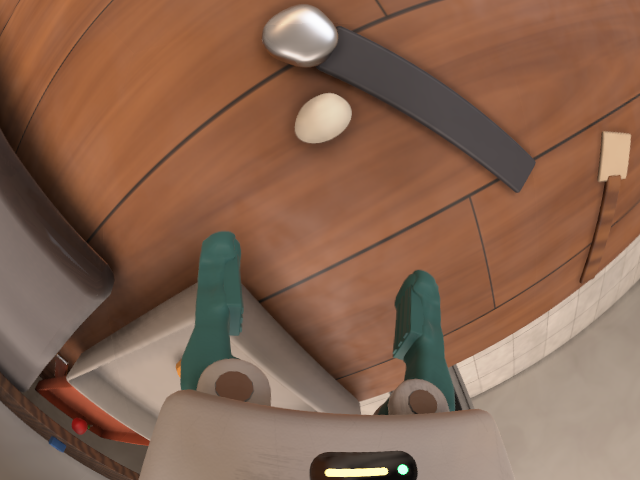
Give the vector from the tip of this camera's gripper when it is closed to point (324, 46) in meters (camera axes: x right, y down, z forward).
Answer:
(0.001, -0.108, -0.011)

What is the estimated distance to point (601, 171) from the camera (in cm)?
14.2

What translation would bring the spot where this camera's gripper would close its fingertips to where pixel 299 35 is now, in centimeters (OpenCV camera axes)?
(-1.1, -11.2, -1.5)

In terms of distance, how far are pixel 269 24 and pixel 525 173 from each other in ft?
0.587

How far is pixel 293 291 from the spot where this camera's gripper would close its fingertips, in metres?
0.078

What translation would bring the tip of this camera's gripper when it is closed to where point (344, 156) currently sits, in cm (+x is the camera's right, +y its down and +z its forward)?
(1.2, -6.1, 2.8)

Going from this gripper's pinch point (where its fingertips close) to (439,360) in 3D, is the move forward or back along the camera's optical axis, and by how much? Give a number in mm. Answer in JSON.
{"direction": "back", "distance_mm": 42}

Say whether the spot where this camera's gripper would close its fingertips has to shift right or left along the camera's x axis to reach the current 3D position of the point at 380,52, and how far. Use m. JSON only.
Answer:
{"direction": "right", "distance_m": 0.030}

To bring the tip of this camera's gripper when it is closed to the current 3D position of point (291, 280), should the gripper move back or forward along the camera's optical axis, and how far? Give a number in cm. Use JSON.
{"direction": "forward", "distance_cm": 6.7}

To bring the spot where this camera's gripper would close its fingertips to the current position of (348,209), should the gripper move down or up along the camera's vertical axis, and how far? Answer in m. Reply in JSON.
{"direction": "up", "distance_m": 0.032}

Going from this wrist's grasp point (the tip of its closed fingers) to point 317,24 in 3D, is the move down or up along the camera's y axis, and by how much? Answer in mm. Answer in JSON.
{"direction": "up", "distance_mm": 118}

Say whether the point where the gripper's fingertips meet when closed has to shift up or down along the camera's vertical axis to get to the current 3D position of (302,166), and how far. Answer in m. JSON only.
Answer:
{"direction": "up", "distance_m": 0.056}

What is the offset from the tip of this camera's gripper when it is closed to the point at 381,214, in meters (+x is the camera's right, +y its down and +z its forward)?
(0.036, -0.030, 0.045)

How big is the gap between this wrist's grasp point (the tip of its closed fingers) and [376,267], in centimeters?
7.3

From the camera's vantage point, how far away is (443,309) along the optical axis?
206 millimetres

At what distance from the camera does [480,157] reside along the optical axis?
0.143 meters

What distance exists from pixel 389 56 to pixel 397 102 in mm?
26

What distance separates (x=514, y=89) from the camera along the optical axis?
0.126 metres

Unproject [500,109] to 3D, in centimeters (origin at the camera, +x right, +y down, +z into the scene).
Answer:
(11.3, -8.1, 13.3)

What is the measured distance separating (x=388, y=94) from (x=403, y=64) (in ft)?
0.063
